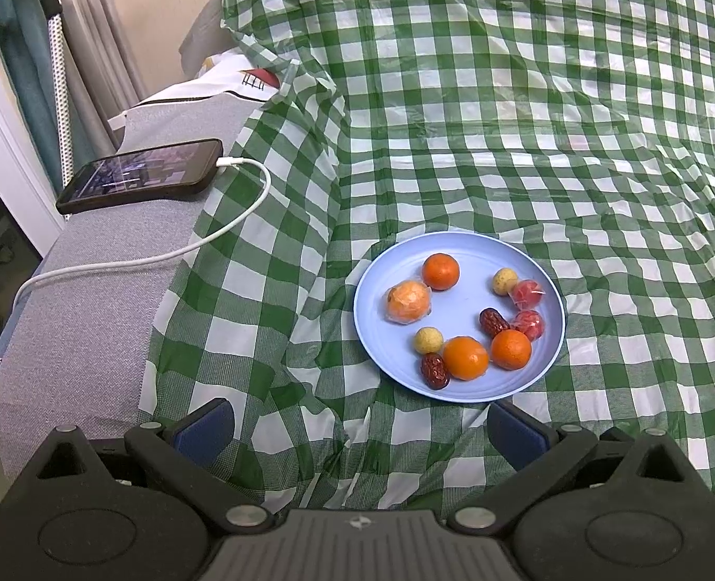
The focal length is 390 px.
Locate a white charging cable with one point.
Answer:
[166, 257]

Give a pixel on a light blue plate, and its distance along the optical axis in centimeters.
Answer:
(375, 294), 38.1 centimeters

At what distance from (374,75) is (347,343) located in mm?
450

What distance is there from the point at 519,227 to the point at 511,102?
0.269 m

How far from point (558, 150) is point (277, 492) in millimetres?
619

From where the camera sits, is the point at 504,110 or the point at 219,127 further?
the point at 504,110

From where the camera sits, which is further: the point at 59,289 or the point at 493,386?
the point at 493,386

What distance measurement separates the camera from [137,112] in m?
0.389

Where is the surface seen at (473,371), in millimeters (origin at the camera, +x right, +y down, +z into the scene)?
(97, 67, 309)

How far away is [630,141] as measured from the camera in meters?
0.520

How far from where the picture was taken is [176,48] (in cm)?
74.9

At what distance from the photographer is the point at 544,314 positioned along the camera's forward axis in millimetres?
345

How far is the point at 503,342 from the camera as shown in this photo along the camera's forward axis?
31.2 cm

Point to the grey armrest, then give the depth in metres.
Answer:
(77, 325), 0.205 metres

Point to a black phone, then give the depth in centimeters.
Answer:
(142, 175), 29.4 centimeters

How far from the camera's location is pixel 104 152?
687mm

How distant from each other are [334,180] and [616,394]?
0.405 meters

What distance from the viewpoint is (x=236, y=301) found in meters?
0.281

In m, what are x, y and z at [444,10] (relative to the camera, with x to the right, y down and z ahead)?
(0.138, -0.457, 0.500)

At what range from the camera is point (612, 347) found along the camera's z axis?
1.061 ft

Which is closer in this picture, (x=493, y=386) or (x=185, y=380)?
(x=185, y=380)
